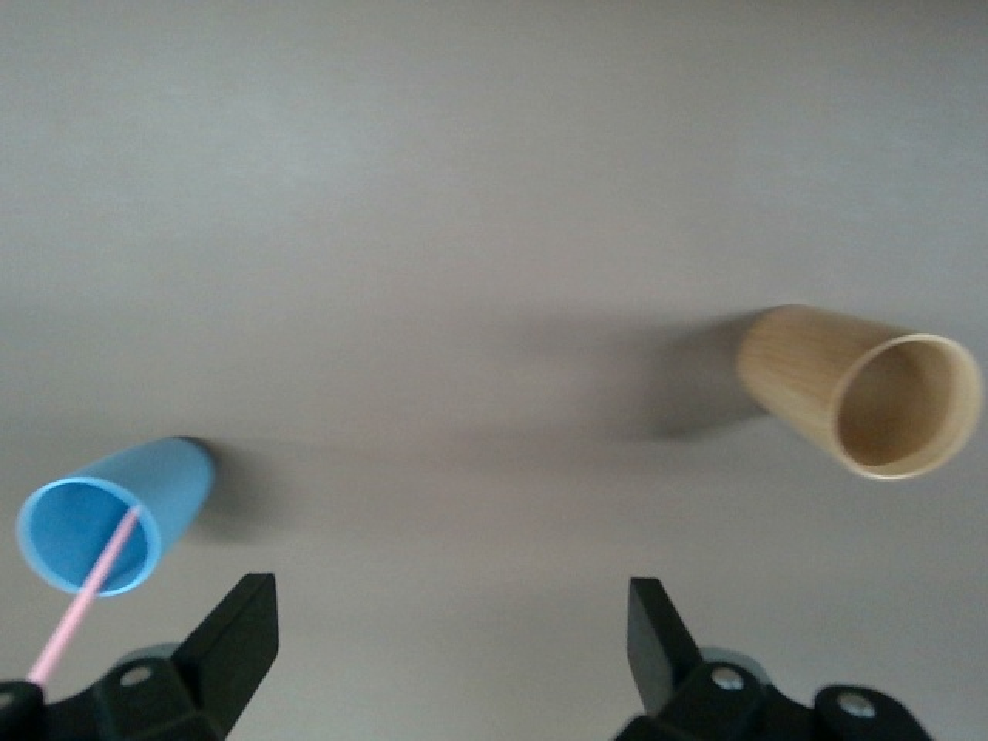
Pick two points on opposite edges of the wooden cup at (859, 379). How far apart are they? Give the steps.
Actual span ≈ 8.3 cm
Endpoints: (841, 461), (873, 321)
Apparent span = √((873 - 841)² + (461 - 321)²) = 144 px
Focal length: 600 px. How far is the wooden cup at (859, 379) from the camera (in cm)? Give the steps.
Distance = focal length × actual span / apparent span = 600 × 8.3 / 144 = 34.6 cm
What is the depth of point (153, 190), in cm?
40.6
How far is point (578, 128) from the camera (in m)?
0.40
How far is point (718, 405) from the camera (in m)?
0.45
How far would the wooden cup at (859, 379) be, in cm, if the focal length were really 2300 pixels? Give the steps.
Distance = focal length × actual span / apparent span = 2300 × 8.3 / 144 = 132.6 cm
